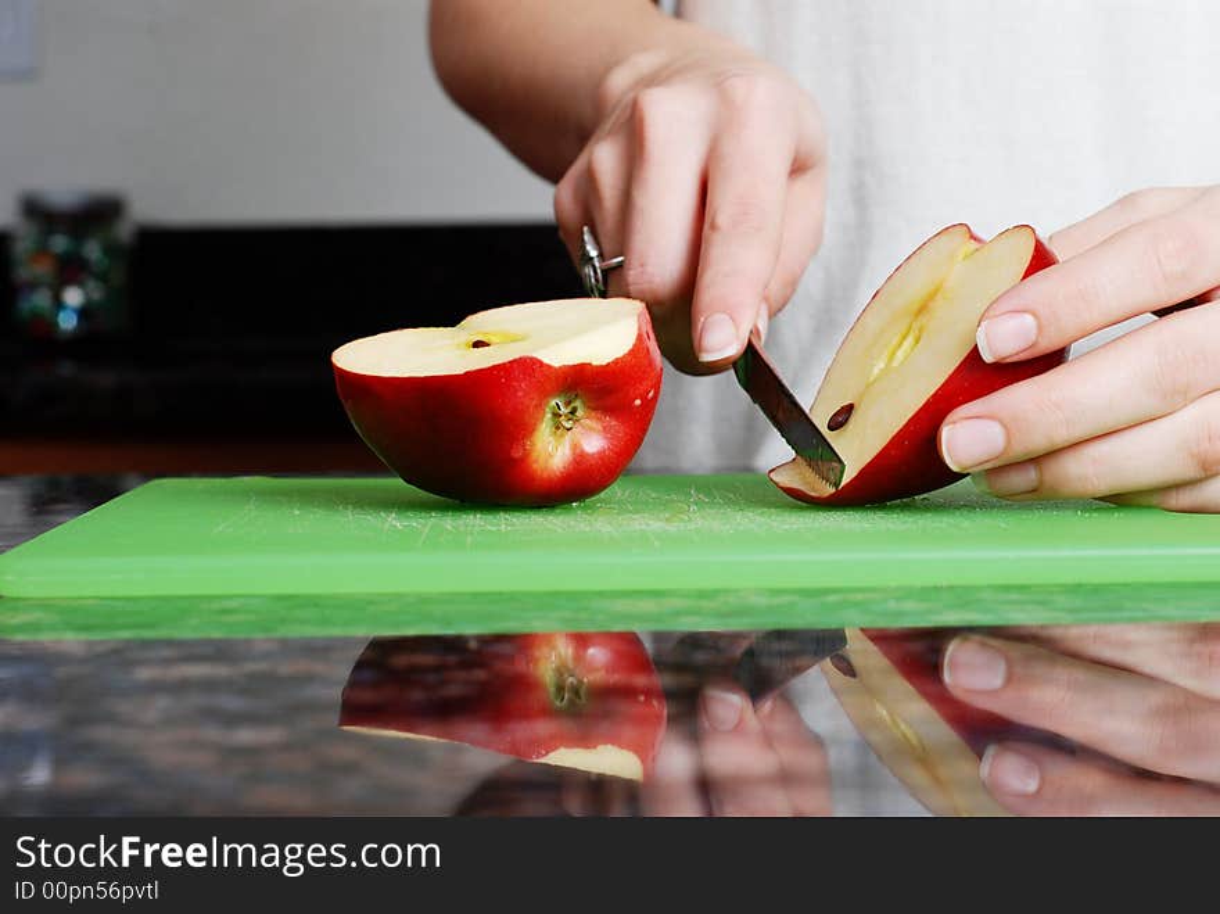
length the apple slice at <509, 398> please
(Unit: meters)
0.073 m
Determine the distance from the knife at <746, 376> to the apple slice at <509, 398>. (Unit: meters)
0.088 m
